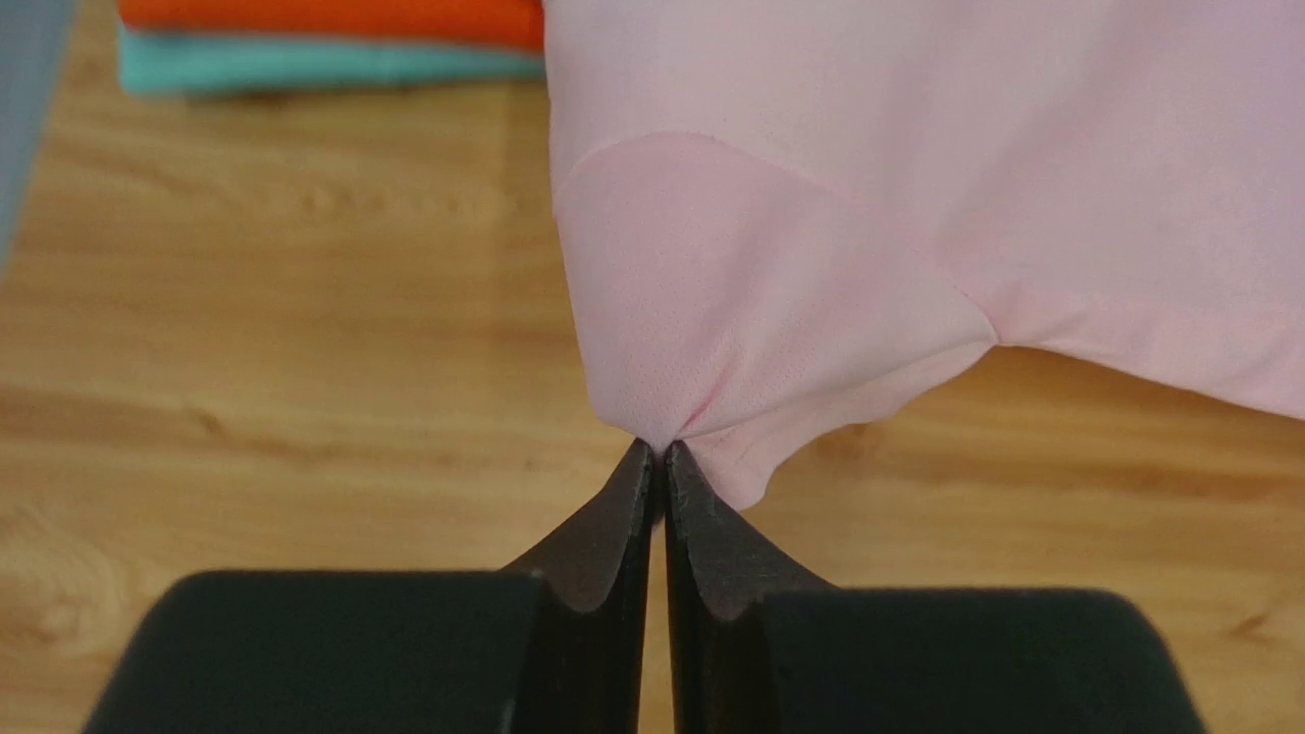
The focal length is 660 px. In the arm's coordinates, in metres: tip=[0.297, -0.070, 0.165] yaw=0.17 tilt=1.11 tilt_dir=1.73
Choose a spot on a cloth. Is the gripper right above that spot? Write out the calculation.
Cloth: at (169, 62)
Going straight down, the gripper lands at: (651, 493)
Gap right in the image ≈ -0.227 m
Gap up in the image ≈ 0.191 m
Image right, in the arm's axes = (cos(yaw), sin(yaw)) = (cos(0.17), sin(0.17)) = (0.986, 0.169)
Image up, in the arm's axes = (-sin(yaw), cos(yaw)) = (-0.169, 0.986)
Move = gap right × image right + gap up × image up = -0.227 × (0.986, 0.169) + 0.191 × (-0.169, 0.986) = (-0.256, 0.150) m
New position = tip + move = (0.297, -0.070) + (-0.256, 0.150) = (0.041, 0.080) m
Length of the move = √((-0.256)² + 0.150²) = 0.297 m
Lined up (within 0.02 m)? 0.297 ≥ 0.02, so no
